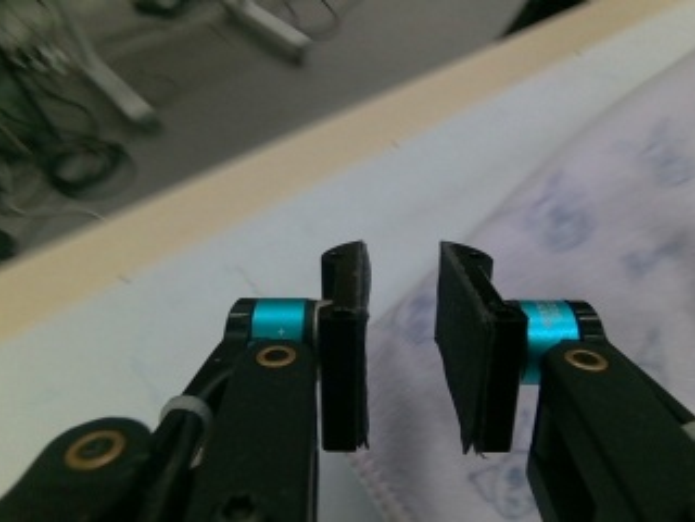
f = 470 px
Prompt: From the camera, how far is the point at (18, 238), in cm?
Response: 116.2cm.

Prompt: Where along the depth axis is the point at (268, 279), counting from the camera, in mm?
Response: 269mm.

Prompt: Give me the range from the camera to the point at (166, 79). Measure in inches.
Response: 61.4in.

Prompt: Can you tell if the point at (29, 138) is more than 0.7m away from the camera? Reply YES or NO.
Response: YES.

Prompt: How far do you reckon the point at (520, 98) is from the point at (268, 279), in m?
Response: 0.248m.

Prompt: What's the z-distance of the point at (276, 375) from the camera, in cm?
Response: 6.5cm.

